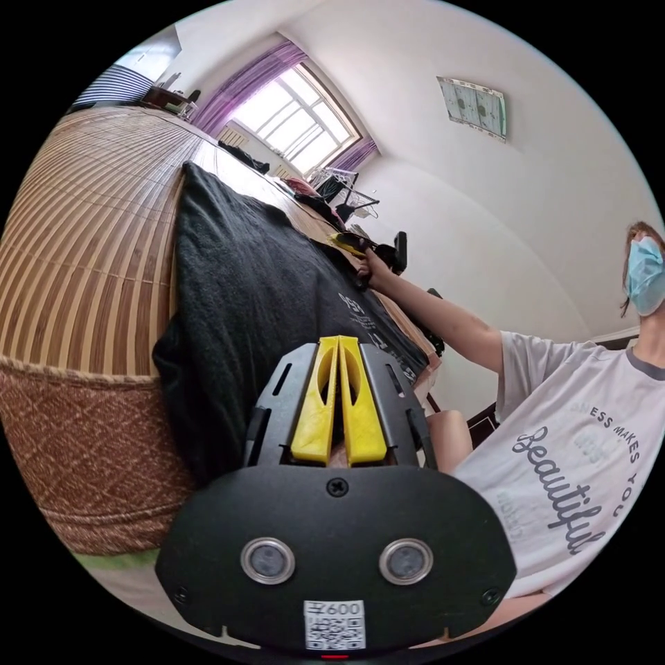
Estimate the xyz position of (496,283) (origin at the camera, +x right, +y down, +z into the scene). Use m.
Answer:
(2.285, -0.810, 2.203)

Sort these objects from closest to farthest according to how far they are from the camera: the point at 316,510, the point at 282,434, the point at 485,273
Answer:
the point at 316,510 → the point at 282,434 → the point at 485,273

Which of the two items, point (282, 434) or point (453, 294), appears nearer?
point (282, 434)

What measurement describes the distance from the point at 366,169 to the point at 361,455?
5.048 metres

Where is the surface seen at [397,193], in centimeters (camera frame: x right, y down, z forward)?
(113.5, -276.3, 299.3)

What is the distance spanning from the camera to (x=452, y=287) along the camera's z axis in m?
2.600

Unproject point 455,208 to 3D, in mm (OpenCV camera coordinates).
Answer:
(1926, -2144, 2433)

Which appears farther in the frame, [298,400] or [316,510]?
[298,400]

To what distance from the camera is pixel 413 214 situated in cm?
285.5

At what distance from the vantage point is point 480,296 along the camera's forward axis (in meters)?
2.365

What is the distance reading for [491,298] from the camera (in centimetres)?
226.7

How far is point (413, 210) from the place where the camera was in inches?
112.46

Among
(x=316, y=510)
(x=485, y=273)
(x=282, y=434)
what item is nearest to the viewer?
(x=316, y=510)

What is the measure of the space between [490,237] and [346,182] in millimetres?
2459

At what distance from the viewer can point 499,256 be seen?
6.967 ft

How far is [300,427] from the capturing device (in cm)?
7.1

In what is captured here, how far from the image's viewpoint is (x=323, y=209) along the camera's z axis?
4.673ft

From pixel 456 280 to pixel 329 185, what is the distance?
102.00 inches

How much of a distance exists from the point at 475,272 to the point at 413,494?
3254mm

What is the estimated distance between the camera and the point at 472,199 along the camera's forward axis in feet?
7.280

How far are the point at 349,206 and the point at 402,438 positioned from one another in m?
3.486

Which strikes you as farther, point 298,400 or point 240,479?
point 298,400
